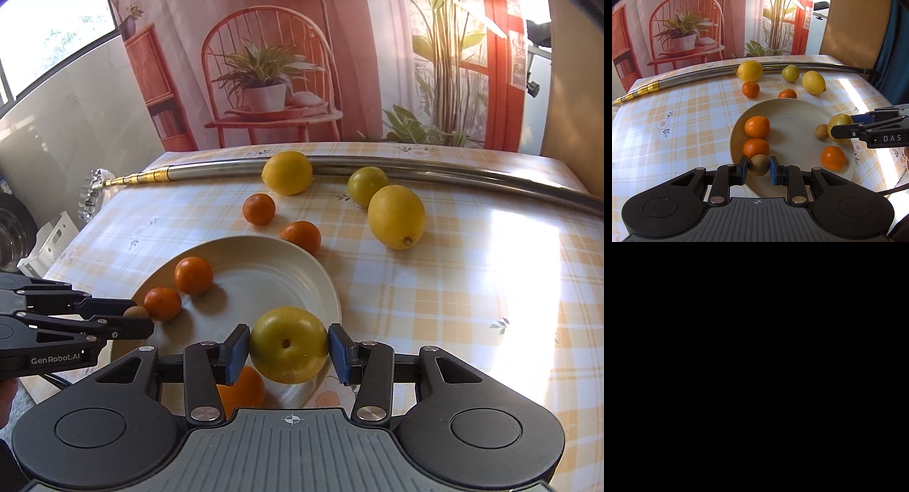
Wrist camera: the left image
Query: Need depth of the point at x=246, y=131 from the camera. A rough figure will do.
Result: 84 cm.
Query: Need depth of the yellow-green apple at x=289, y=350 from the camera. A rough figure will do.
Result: 12 cm.
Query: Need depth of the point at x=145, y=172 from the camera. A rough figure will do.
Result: 50 cm.
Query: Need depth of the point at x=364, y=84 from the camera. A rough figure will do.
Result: 60 cm.
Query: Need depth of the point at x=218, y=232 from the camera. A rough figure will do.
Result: 34 cm.
